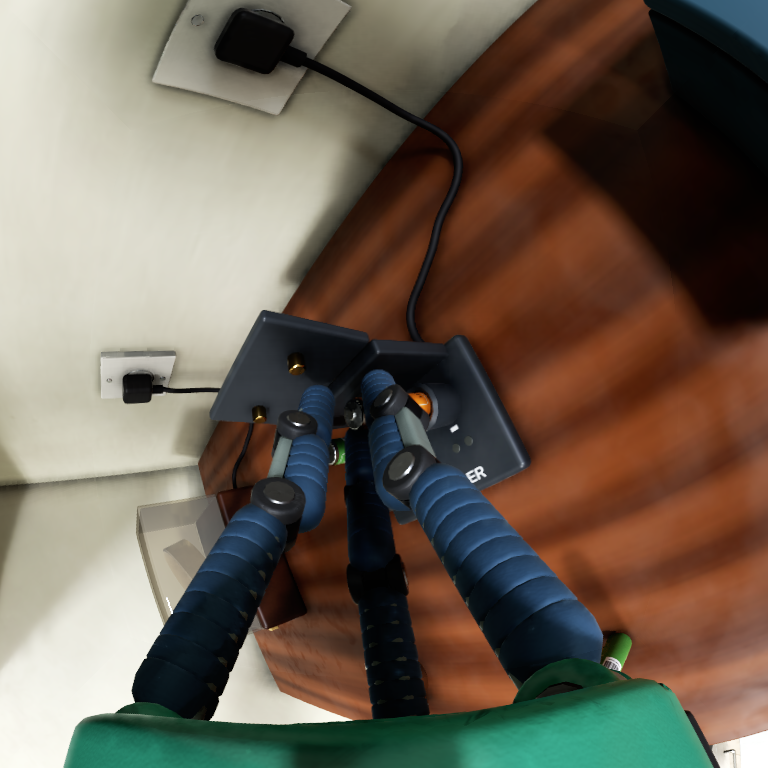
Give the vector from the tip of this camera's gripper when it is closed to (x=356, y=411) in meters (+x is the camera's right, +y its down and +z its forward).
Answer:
(0.002, -0.003, 0.002)

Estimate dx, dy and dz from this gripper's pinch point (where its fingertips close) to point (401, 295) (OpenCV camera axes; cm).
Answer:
(2.6, -7.6, 8.7)

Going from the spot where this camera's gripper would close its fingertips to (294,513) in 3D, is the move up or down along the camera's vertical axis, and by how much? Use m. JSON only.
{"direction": "down", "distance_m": 0.018}

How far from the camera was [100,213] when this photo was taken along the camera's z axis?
0.187 metres

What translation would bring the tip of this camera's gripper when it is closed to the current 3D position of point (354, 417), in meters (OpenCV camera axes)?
(0.001, -0.001, 0.002)

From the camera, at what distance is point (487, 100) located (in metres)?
0.188

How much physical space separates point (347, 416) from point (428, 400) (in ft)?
0.158

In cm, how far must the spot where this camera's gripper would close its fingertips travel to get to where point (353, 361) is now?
3.3

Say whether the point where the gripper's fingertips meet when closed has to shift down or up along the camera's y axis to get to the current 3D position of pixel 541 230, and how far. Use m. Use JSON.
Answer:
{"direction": "up", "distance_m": 0.097}

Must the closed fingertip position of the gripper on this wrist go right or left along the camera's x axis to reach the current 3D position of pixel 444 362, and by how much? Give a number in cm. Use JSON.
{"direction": "right", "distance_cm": 4.9}

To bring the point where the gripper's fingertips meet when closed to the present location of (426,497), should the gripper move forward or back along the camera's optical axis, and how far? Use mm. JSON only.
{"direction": "back", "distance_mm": 85}

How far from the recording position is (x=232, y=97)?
0.160 meters

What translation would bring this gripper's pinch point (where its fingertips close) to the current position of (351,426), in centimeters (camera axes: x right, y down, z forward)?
(-0.1, 0.4, 0.5)

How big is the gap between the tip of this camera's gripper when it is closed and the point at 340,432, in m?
0.147

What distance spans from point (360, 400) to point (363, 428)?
0.042 ft

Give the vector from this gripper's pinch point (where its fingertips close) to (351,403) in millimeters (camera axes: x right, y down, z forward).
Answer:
(-1, -7, 5)

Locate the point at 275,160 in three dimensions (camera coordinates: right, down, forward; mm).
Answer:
(-76, -156, 222)

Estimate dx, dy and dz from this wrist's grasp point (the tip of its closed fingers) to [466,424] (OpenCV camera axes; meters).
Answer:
(0.060, 0.007, 0.039)

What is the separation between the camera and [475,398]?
0.200 metres
